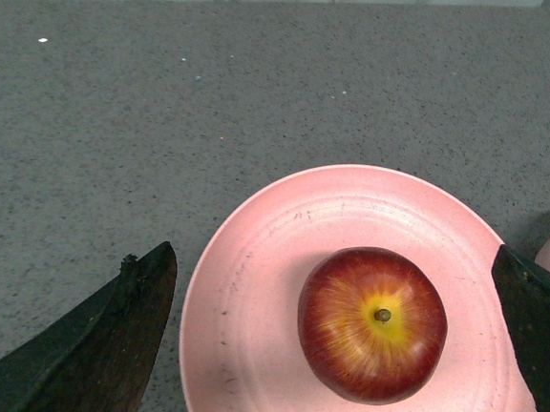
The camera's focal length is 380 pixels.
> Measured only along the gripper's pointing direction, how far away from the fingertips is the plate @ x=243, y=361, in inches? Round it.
3 in.
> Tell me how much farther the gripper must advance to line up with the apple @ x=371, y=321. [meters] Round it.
0.05 m.
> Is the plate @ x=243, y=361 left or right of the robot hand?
Left.
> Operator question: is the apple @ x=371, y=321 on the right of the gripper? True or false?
True.
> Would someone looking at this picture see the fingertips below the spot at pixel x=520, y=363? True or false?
False.
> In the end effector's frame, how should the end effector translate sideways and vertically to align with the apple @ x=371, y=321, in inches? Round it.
Right 1 in; down 3 in.
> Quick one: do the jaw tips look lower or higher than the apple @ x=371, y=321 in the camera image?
Higher.
